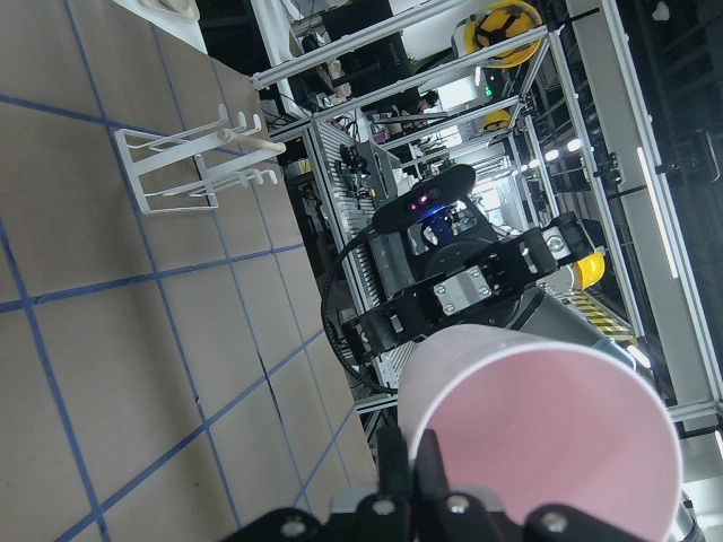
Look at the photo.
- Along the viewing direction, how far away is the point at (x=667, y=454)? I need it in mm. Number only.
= 145
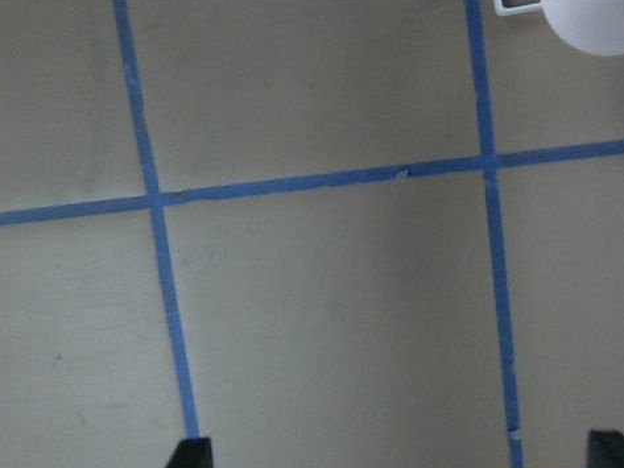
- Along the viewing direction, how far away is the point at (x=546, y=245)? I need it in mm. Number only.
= 418
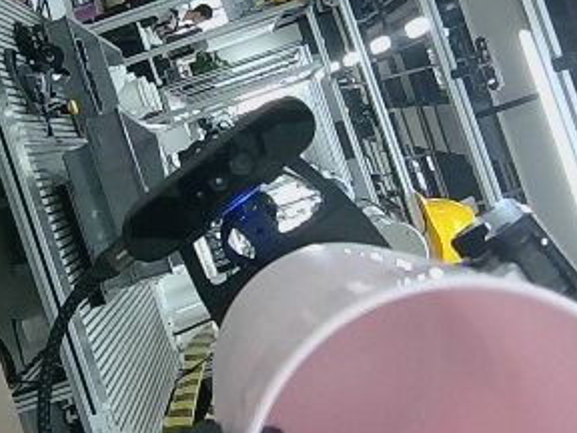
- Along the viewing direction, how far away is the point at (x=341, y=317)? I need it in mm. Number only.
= 155
